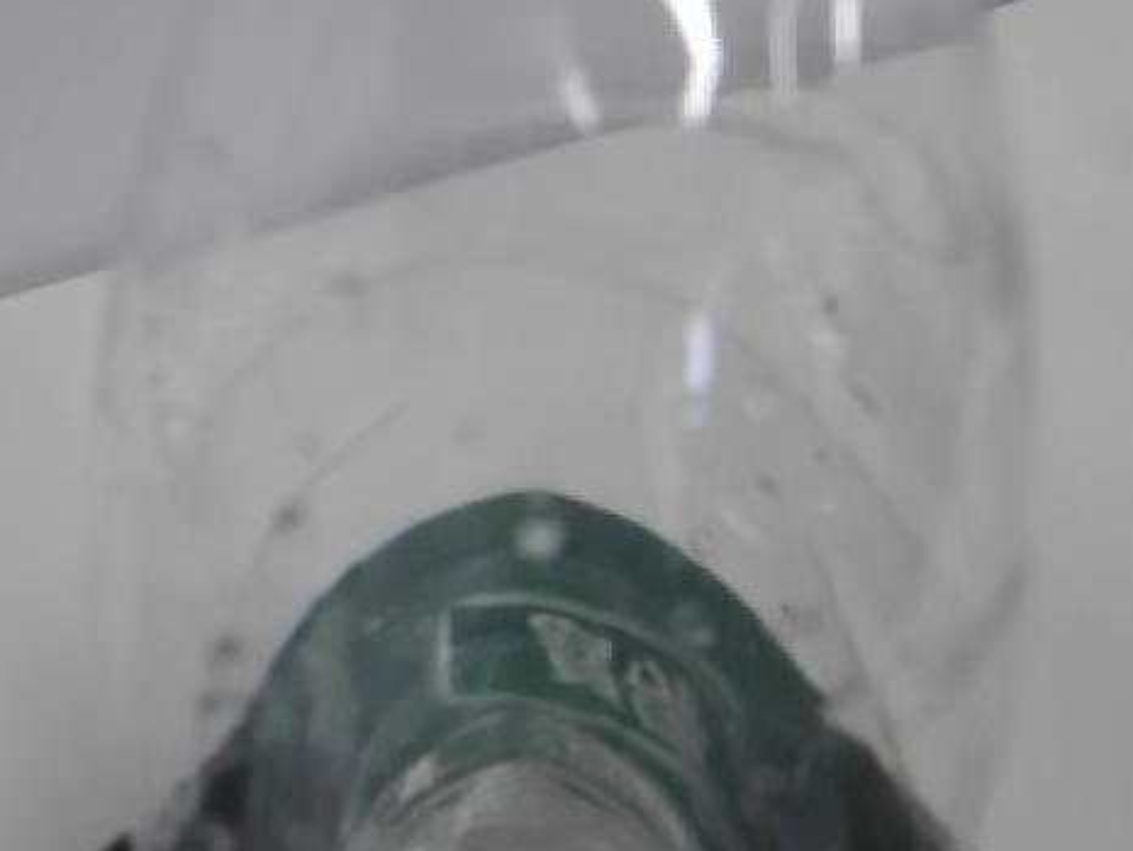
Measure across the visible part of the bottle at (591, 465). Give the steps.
True size ≈ 20.3 cm
Edges: (115, 465), (1024, 465)
Size in pixels = 1024 - 115 = 909 px
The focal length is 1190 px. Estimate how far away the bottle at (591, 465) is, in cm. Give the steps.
Depth = focal length × true size / size in pixels = 1190 × 20.3 / 909 = 26.6 cm
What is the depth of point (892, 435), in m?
0.28
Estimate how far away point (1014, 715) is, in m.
0.22
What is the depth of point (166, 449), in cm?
26.7
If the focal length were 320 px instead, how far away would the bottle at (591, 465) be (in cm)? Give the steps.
Depth = focal length × true size / size in pixels = 320 × 20.3 / 909 = 7.1 cm
